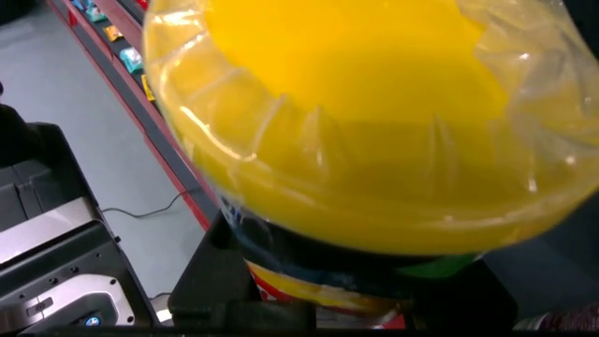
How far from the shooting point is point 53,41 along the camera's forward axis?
189.0cm

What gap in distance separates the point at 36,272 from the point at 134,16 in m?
0.411

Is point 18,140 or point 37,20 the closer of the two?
point 18,140

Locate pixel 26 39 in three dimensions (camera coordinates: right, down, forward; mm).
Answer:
(-1659, -802, 1910)

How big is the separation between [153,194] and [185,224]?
215 mm

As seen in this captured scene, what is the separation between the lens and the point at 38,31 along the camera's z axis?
1948 millimetres

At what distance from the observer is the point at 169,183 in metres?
1.340

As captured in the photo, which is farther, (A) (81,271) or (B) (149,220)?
(B) (149,220)

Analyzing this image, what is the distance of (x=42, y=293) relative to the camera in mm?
405

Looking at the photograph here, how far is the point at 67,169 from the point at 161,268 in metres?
0.789

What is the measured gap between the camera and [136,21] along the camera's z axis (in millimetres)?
507

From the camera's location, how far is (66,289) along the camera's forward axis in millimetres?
403

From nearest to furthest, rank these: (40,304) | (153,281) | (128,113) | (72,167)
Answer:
(40,304), (72,167), (153,281), (128,113)

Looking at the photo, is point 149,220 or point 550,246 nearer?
point 550,246

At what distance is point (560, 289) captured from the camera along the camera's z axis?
258mm

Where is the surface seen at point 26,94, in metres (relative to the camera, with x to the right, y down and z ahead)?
(-1.458, -0.411, 1.675)

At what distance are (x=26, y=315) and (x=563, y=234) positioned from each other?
0.605 metres

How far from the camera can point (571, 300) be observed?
25.4 centimetres

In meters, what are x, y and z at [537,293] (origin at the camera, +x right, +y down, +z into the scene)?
(0.201, 0.103, 0.257)

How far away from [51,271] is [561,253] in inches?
23.05

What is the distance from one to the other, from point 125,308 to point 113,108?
1475 millimetres

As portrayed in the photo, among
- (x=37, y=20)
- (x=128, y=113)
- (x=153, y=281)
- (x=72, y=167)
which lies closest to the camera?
(x=72, y=167)

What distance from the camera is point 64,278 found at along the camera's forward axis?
1.361 ft
